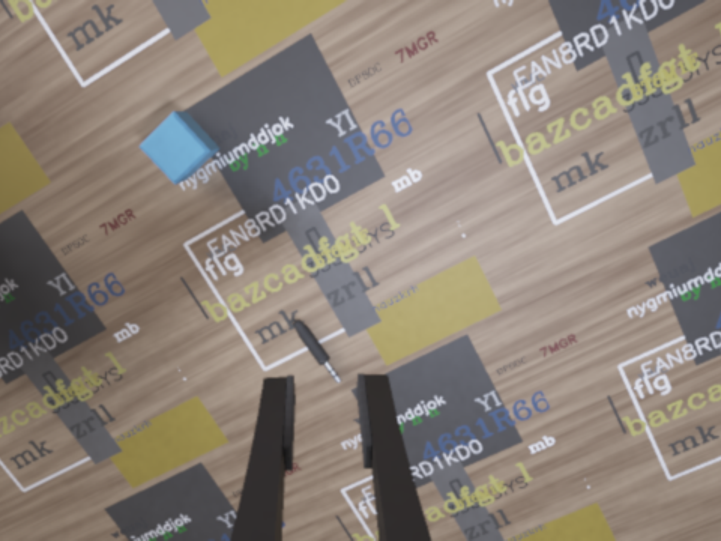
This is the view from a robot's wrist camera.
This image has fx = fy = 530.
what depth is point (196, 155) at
Estimated at 8.8 inches.
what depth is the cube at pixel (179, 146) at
Estimated at 8.8 inches.
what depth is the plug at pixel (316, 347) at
Estimated at 10.6 inches.
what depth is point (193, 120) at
Estimated at 9.3 inches.
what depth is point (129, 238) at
Estimated at 10.1 inches.
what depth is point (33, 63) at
Estimated at 9.1 inches.
